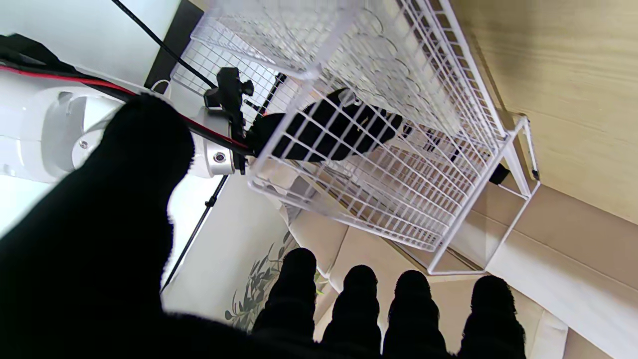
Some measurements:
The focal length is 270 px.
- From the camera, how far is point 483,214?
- 43.8 cm
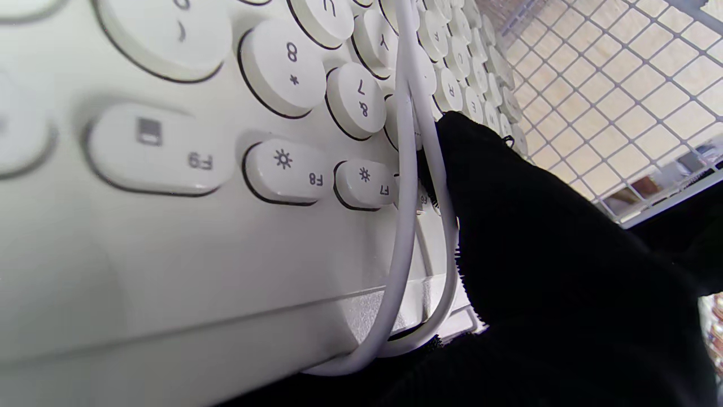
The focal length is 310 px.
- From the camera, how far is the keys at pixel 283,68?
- 7.1 cm
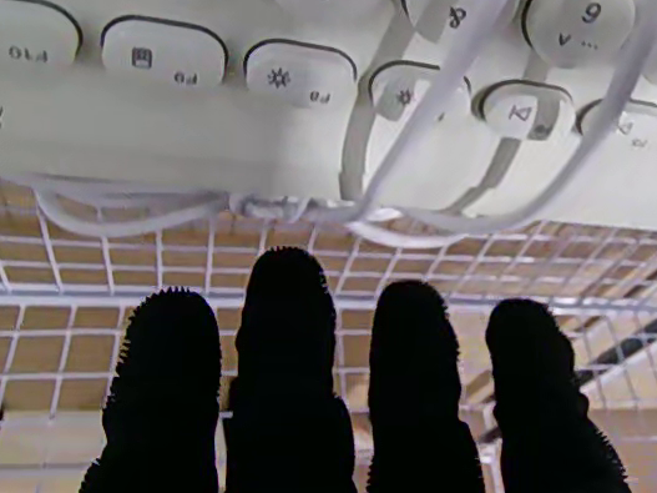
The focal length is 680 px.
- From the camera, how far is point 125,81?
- 10.5 cm
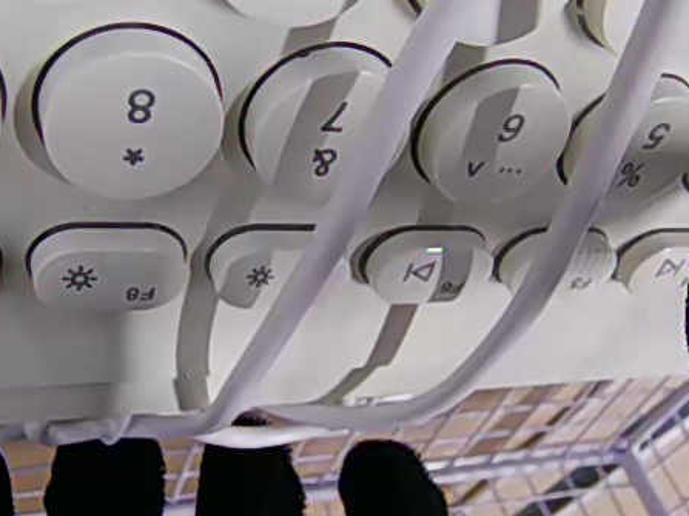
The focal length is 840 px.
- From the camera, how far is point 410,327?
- 10.2 cm
